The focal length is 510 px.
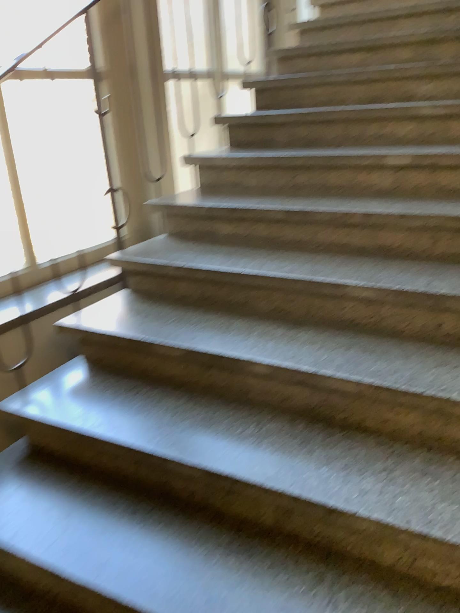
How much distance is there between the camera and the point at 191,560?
4.11 feet

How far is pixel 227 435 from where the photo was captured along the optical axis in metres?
1.43

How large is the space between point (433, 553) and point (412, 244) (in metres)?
1.05

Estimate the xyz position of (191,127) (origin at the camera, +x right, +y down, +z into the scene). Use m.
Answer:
(-0.23, -1.07, 3.17)

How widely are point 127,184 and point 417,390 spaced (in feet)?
4.99

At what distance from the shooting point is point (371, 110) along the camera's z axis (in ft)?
7.92

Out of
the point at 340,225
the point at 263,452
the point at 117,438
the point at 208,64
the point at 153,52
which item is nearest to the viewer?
the point at 263,452

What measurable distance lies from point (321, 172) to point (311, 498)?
4.55 feet

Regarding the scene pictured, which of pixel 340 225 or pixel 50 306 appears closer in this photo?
pixel 340 225

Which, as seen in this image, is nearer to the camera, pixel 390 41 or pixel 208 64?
pixel 390 41

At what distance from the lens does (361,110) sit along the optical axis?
2.40m

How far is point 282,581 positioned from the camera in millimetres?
1194

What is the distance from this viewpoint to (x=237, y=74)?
323cm

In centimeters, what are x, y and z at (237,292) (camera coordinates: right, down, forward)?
(3, -3, 184)

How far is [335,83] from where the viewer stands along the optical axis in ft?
9.04

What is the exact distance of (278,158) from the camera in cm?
225

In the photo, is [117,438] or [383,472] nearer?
[383,472]

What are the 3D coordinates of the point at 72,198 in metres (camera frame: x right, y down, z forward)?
(-0.73, -0.47, 2.36)

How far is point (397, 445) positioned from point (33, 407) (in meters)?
1.17

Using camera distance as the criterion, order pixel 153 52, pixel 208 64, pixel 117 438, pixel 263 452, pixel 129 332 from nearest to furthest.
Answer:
pixel 263 452 → pixel 117 438 → pixel 129 332 → pixel 153 52 → pixel 208 64

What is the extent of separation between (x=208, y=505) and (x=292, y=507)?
9.0 inches

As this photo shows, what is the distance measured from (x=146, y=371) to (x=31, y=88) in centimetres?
136

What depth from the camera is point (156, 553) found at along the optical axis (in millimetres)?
1277
